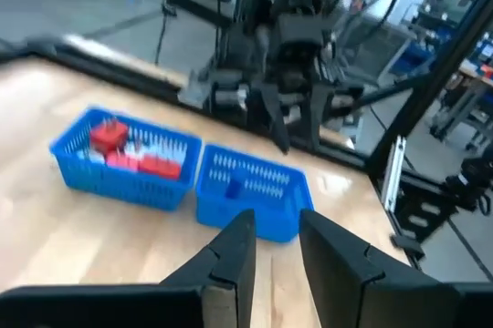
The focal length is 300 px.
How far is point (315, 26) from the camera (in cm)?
30.8
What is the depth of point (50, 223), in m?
0.30
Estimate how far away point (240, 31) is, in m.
0.52
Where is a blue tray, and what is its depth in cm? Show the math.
Position in the image: (140, 188)
Edge pixels: (57, 139), (193, 180)
Span in the image = √((193 - 57)² + (180 - 139)²) = 142 px
True span ≈ 15.1 cm
Distance = focal length · true span / span in the image = 300 · 15.1 / 142 = 31.9 cm
